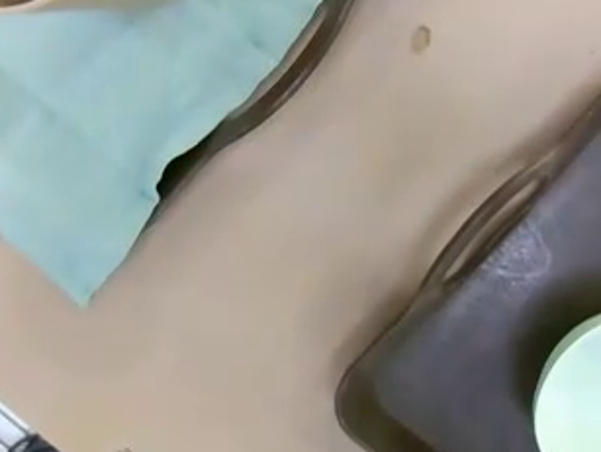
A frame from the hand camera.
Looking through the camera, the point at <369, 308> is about 412 mm away.
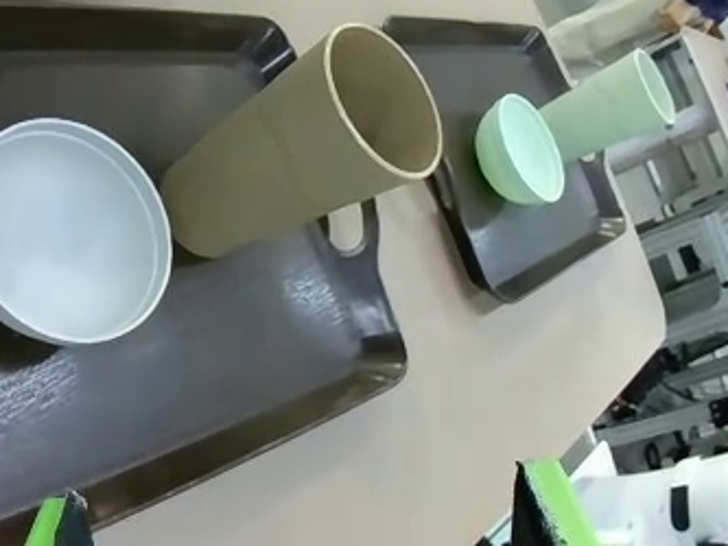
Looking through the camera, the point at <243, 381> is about 515 mm away.
